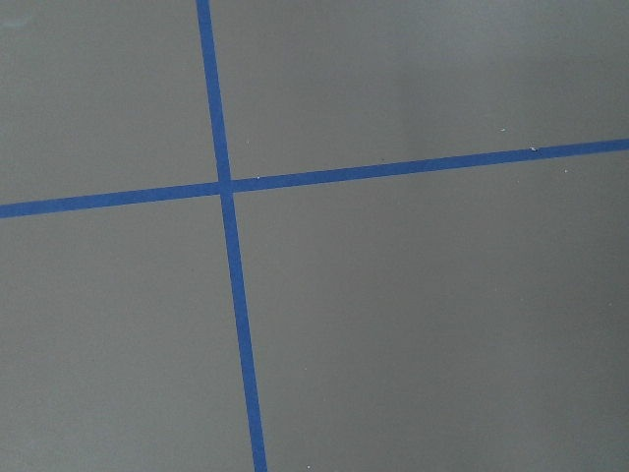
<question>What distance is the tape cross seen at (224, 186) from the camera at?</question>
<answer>36.8 centimetres</answer>
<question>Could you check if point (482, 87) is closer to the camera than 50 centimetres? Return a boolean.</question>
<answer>true</answer>
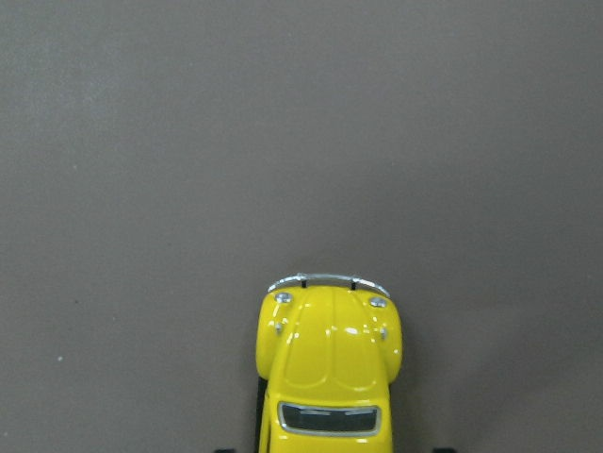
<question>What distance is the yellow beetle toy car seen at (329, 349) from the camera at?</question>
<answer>13.3 centimetres</answer>
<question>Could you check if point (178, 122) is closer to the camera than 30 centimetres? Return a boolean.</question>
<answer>true</answer>
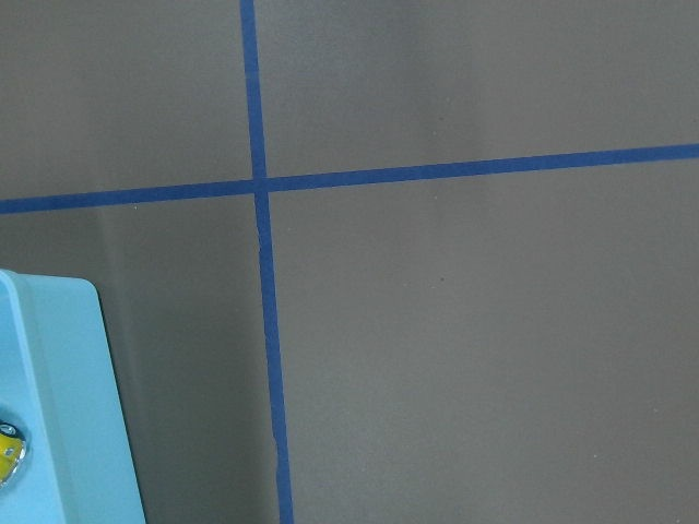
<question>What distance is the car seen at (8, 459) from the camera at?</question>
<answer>34.7 centimetres</answer>
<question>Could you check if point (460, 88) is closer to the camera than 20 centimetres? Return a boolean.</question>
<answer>false</answer>
